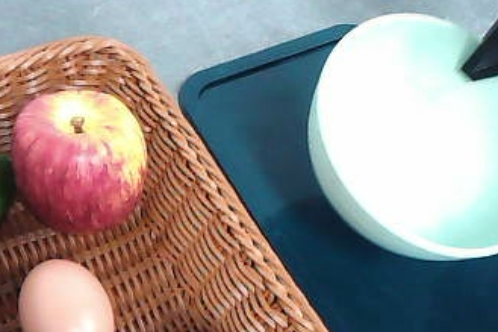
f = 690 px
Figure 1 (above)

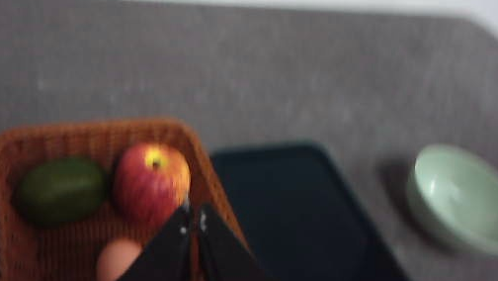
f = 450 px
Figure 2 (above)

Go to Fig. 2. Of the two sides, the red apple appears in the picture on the left.
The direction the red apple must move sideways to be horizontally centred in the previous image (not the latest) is right.
